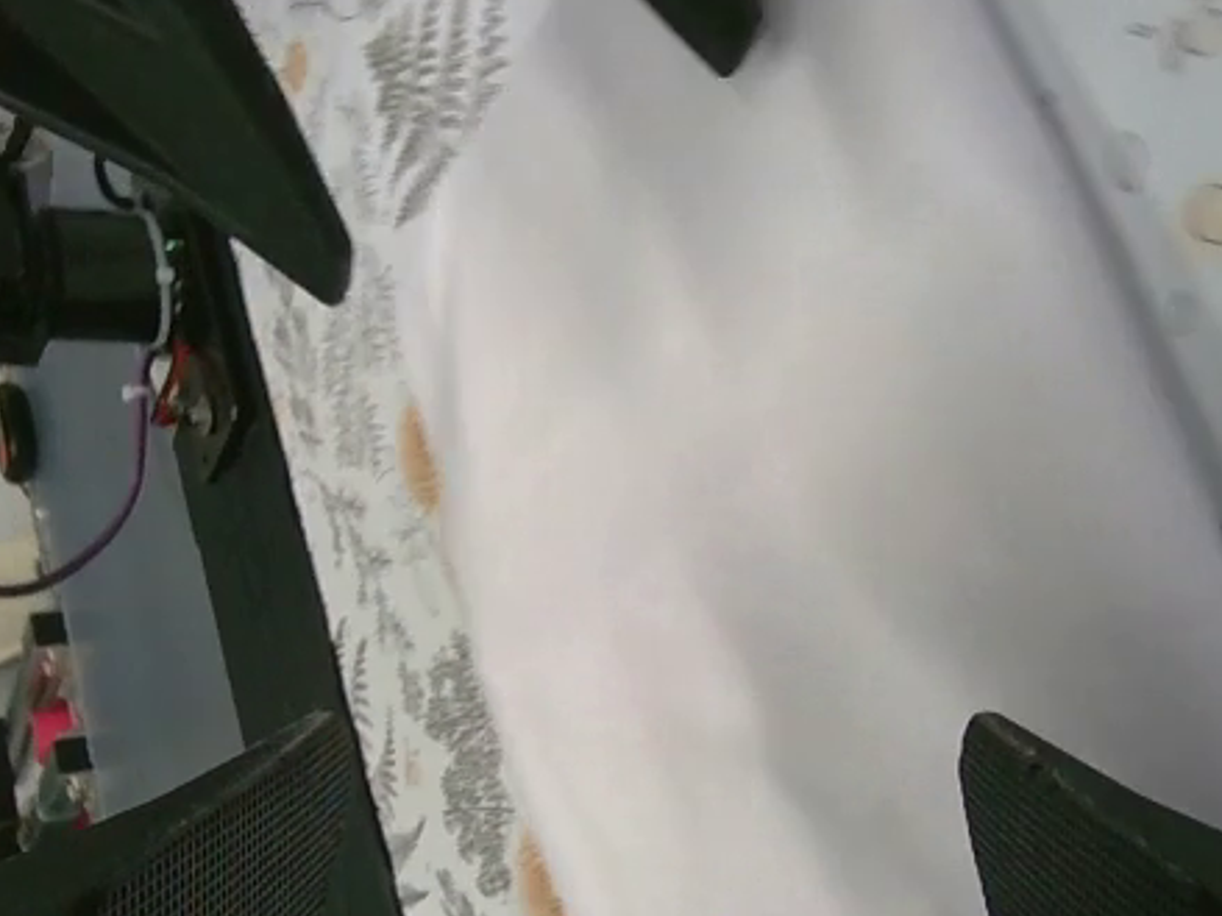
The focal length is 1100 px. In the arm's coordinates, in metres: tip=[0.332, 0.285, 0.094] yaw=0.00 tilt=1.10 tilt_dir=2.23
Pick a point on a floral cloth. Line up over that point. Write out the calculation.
Floral cloth: at (388, 20)
Going straight down, the gripper lands at: (981, 677)
Error right in the image ~ -0.225 m
Error up in the image ~ 0.186 m
Image right, in the arm's axes = (cos(yaw), sin(yaw)) = (cos(0.00), sin(0.00)) = (1.000, 0.000)
Image up, in the arm's axes = (-sin(yaw), cos(yaw)) = (0.000, 1.000)
Move = error right * image right + error up * image up = -0.225 * (1.000, 0.000) + 0.186 * (0.000, 1.000) = (-0.225, 0.186) m
Target = tip + move = (0.332, 0.285) + (-0.225, 0.186) = (0.107, 0.471) m
Distance to move = sqrt((-0.225)**2 + 0.186**2) = 0.292 m
Lined up before moving (within 0.02 m)? 0.292 >= 0.02, so no
